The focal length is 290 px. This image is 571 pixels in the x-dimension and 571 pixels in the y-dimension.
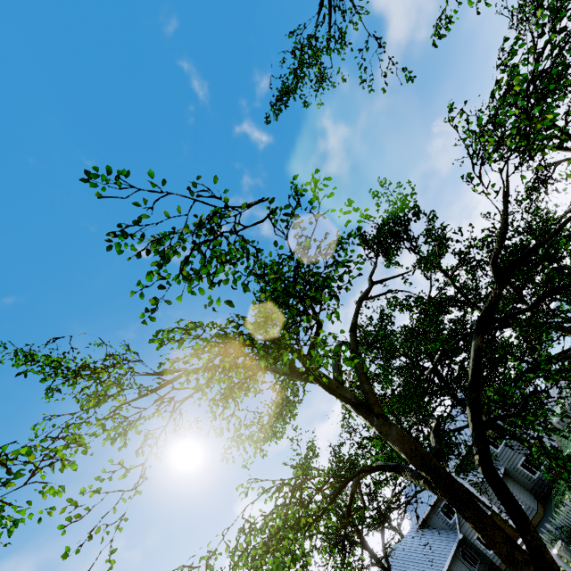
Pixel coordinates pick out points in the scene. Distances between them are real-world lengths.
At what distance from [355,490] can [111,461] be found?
6503 millimetres

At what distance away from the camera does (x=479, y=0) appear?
16.2 m

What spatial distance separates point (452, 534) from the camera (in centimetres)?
2814

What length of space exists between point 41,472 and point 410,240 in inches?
580

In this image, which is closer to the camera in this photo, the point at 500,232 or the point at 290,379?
the point at 500,232

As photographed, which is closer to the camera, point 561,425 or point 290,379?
point 290,379

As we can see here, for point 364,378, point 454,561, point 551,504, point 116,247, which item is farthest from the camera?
point 454,561

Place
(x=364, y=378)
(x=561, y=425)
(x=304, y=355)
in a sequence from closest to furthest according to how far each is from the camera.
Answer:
(x=304, y=355)
(x=364, y=378)
(x=561, y=425)

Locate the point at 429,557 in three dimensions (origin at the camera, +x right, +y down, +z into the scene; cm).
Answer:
(1289, 2431, 2555)

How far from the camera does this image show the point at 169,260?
4.00 m

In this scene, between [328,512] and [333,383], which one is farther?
[328,512]

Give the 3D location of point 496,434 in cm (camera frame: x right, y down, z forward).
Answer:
(2069, 1466, 2800)

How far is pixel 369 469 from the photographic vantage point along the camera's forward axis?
6.45 metres

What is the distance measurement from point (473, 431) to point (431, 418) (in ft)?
5.90

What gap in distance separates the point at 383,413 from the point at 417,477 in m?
1.29

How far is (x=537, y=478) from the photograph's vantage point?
84.2 ft

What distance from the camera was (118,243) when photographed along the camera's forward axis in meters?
4.18

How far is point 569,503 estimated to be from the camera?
17.7 meters

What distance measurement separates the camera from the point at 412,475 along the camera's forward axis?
18.6 feet

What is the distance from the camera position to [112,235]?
4.07 metres

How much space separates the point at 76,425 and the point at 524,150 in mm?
13737

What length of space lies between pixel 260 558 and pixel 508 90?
27.5ft

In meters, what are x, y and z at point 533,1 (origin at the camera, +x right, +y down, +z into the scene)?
(15.07, -17.23, 17.31)
